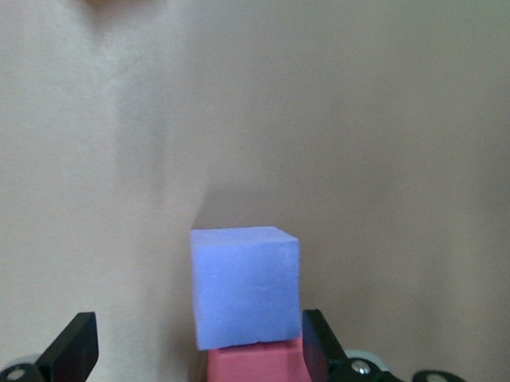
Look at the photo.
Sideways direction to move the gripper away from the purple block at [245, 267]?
Left
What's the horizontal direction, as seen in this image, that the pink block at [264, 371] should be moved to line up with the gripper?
Left
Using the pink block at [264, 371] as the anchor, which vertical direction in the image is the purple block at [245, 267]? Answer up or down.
Up
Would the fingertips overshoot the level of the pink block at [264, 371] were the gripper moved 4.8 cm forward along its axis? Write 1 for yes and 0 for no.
1
